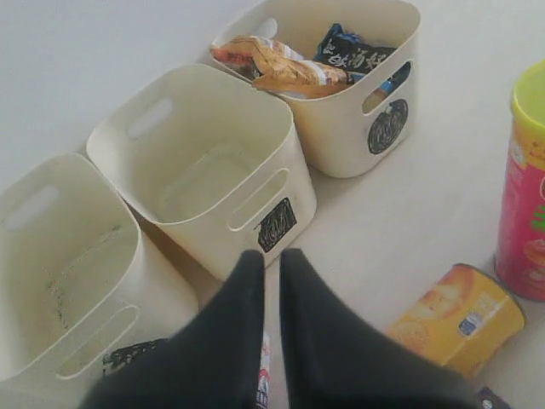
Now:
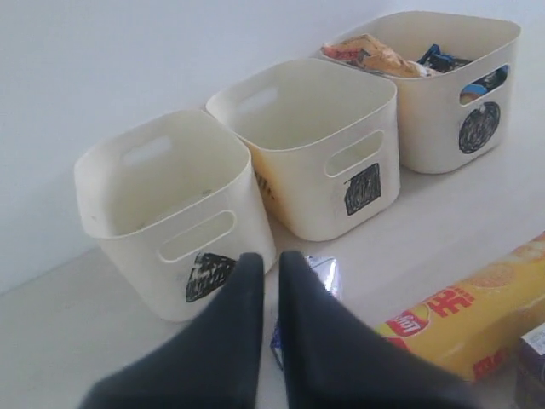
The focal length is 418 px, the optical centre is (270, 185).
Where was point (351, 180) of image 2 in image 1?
[261, 223]
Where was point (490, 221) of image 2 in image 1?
[408, 234]
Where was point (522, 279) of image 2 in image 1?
[439, 344]
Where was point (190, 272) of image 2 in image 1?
[101, 373]
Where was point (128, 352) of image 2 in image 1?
out of view
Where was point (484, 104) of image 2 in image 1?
[390, 104]
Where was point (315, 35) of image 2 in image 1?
[200, 30]
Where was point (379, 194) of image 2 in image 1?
[295, 222]
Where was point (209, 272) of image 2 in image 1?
[125, 362]
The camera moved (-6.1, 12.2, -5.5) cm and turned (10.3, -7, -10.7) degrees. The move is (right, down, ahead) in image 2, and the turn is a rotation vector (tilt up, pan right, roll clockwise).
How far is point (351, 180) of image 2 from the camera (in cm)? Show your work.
In image 1: (261, 223)
Lens distortion: small
With the camera's turn undone = (261, 223) rotated by (-10.3, 7, 10.7) degrees = (298, 303)
Disparity in y = 303 − 180 = 123 px
Pixels from centre = 303 − 185 = 118 px
Depth = (focal length × move down − pixels from centre × move ahead) ÷ disparity = (418 × 12.2 − 118 × (-5.5)) ÷ 123 = (5099.6 − (-649)) ÷ 123 = 5748.6 ÷ 123 = 46.7 cm
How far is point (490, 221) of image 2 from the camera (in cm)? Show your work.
In image 1: (408, 234)
Lens distortion: small
With the camera's turn undone = (408, 234) rotated by (-10.3, 7, 10.7) degrees = (455, 350)
Disparity in y = 350 − 221 = 129 px
Pixels from centre = 350 − 185 = 165 px
Depth = (focal length × move down − pixels from centre × move ahead) ÷ disparity = (418 × 12.2 − 165 × (-5.5)) ÷ 129 = (5099.6 − (-907.5)) ÷ 129 = 6007.1 ÷ 129 = 46.6 cm
